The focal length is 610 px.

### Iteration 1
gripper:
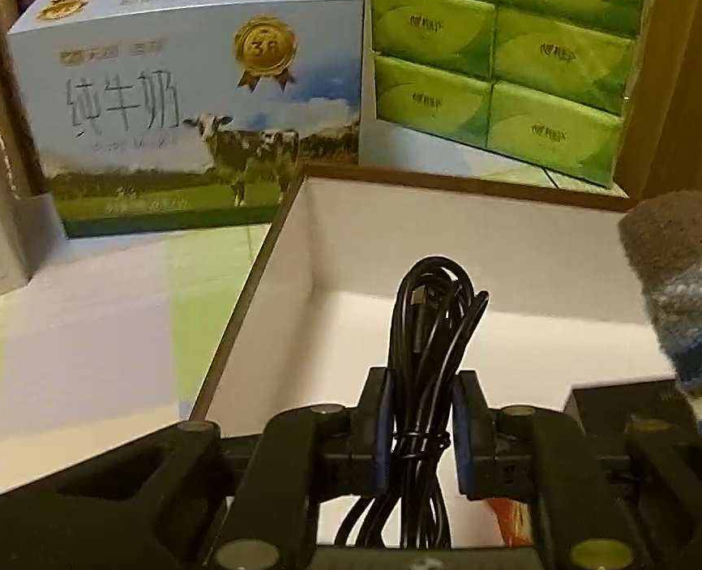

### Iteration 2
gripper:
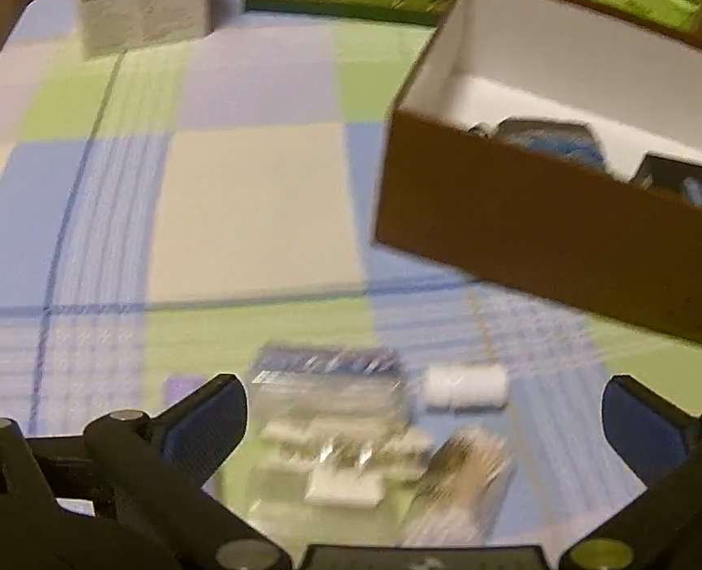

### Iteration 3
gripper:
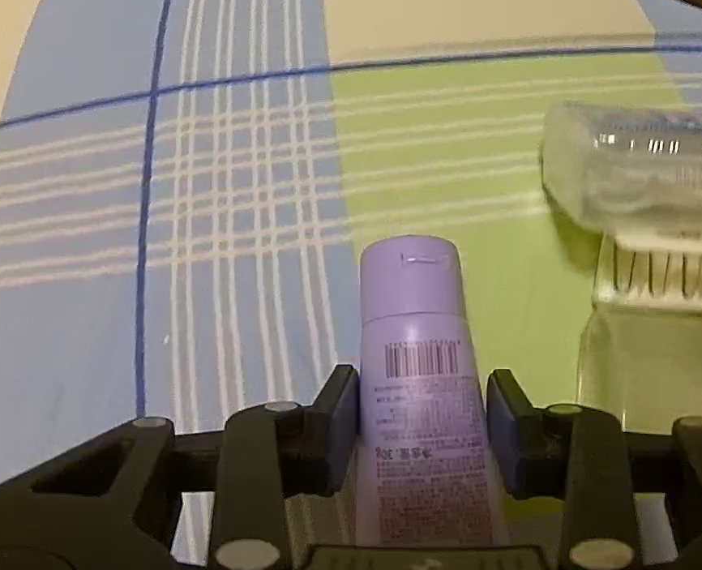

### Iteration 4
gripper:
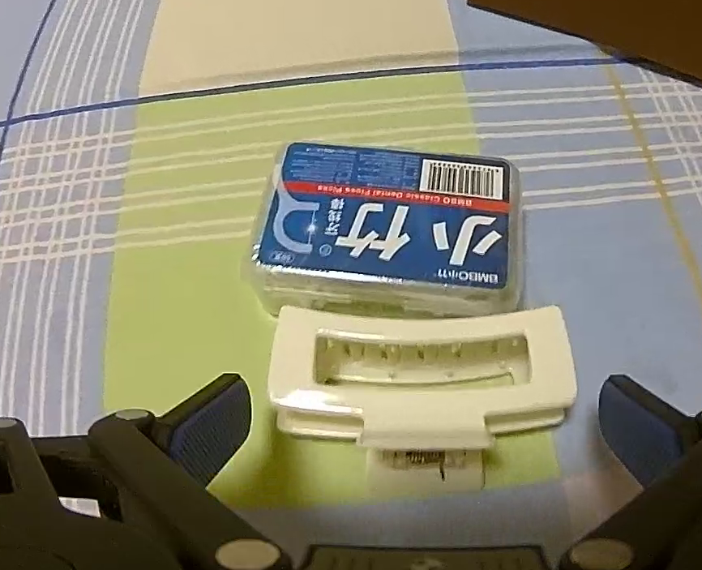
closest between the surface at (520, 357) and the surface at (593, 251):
The surface at (520, 357)
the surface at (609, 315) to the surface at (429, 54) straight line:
13.6 cm
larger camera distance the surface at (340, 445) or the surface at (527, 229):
The surface at (527, 229)
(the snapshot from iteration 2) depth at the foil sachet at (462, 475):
27.6 cm
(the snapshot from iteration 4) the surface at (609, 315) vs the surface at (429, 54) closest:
The surface at (609, 315)
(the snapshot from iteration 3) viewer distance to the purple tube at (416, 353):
13.8 cm
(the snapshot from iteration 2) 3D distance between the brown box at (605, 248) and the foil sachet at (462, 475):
16.5 cm
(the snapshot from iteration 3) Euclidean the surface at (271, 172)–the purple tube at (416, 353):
9.7 cm
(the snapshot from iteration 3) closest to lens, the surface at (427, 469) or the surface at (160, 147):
The surface at (427, 469)
